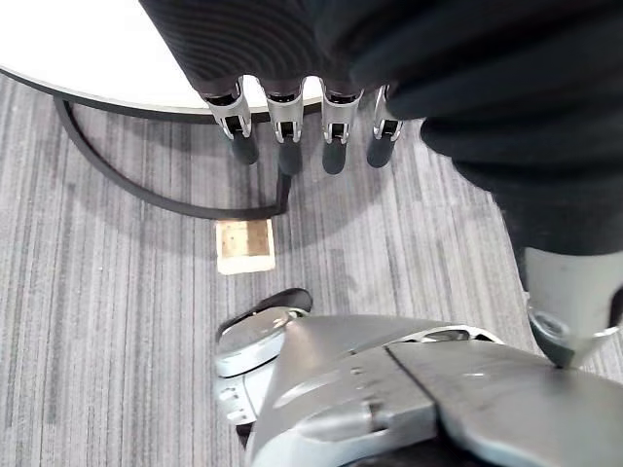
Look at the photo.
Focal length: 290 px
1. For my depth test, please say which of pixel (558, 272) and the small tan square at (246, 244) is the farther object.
The small tan square at (246, 244).
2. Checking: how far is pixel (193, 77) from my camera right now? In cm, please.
8.7 centimetres.
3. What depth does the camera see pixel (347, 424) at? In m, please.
0.100 metres.
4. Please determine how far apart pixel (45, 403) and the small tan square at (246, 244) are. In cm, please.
42.3 centimetres.
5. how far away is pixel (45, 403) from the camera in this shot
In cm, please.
48.9 centimetres.
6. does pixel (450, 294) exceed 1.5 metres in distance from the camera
No.
